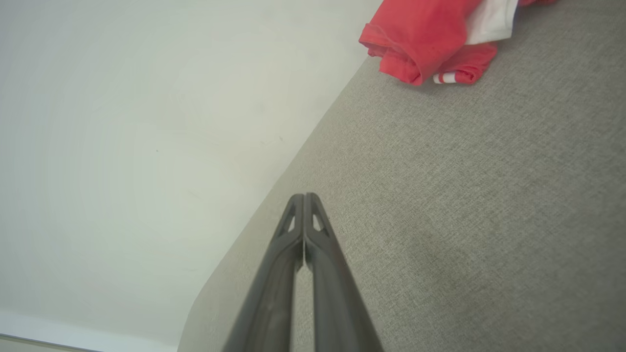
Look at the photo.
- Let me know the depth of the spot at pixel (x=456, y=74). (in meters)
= 0.196
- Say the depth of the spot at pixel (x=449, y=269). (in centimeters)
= 15.1
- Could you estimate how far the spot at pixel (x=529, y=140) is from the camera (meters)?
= 0.144
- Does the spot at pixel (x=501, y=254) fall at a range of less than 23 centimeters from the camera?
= yep
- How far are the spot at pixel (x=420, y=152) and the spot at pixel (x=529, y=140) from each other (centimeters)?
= 7.8
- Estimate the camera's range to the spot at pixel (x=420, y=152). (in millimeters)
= 211
